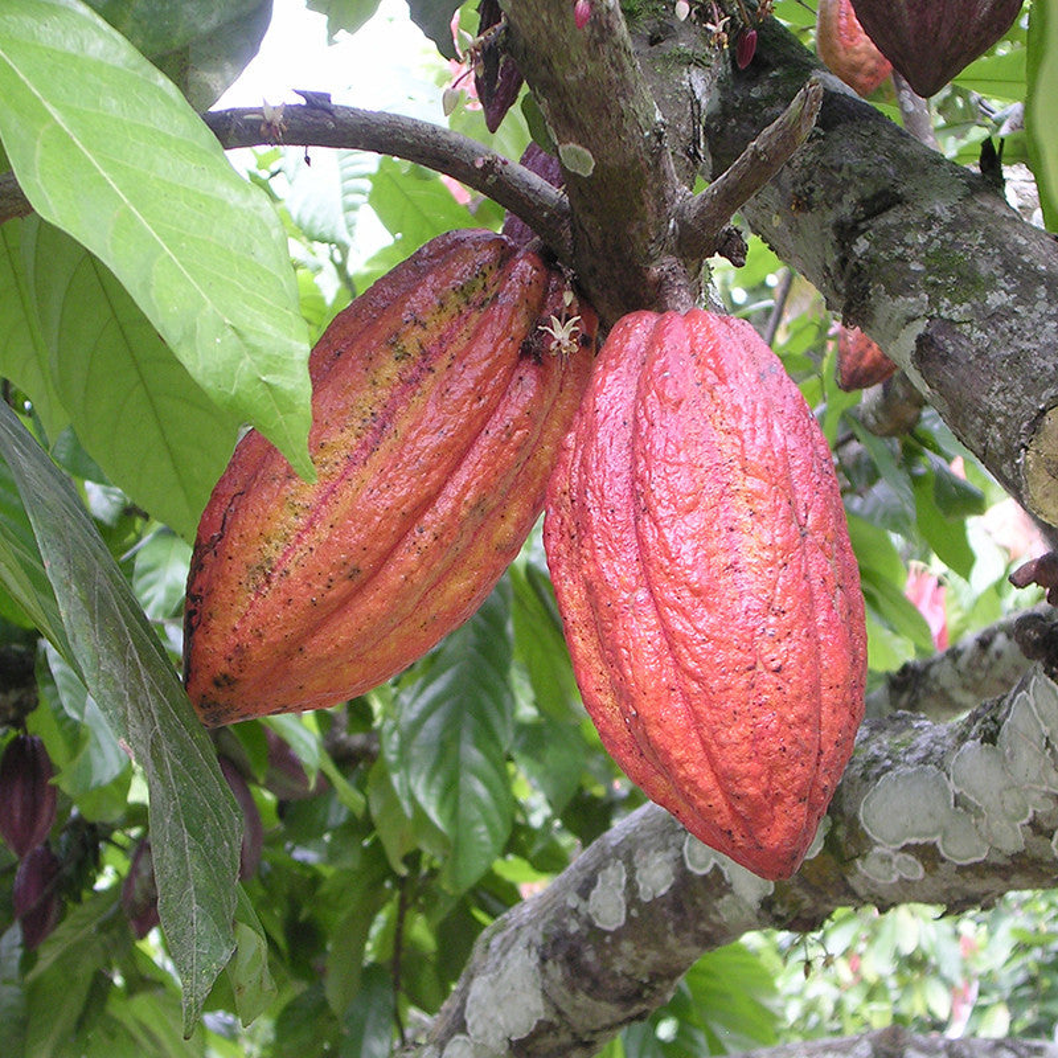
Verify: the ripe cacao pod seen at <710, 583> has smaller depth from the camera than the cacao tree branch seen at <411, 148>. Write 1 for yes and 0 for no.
1
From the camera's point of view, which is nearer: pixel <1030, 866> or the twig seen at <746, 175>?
the twig seen at <746, 175>
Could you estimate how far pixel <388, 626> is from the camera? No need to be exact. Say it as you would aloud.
six hundred forty-seven millimetres
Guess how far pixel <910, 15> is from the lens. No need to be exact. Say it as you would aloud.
six hundred forty millimetres
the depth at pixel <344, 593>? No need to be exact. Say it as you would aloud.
six hundred thirty-one millimetres
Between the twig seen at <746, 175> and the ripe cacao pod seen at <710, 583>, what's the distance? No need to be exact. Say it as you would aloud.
one hundred twenty-seven millimetres
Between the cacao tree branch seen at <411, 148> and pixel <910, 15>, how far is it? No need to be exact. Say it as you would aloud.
one hundred seventy-four millimetres
